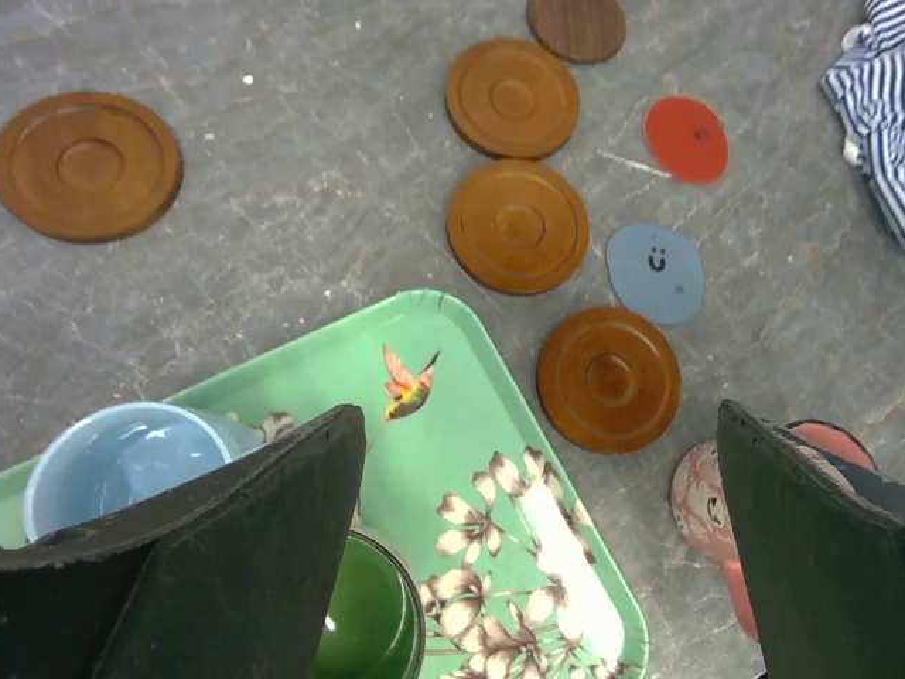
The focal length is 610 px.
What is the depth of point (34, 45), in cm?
42.7
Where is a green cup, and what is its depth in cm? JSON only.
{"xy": [371, 642], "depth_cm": 29.9}
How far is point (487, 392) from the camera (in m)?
0.432
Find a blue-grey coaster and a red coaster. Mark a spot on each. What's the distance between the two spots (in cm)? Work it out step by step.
Blue-grey coaster: at (654, 262), depth ≈ 49.1 cm
Red coaster: at (683, 128), depth ≈ 53.3 cm
Difference in the image plane ≈ 12.8 cm
Depth difference = 53.3 - 49.1 = 4.2 cm
Straight-line distance = √(difference in the image plane² + depth difference²) = √(12.8² + 4.2²) = 13.5 cm
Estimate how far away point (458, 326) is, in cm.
43.8
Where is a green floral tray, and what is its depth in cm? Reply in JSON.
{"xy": [471, 505], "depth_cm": 41.1}
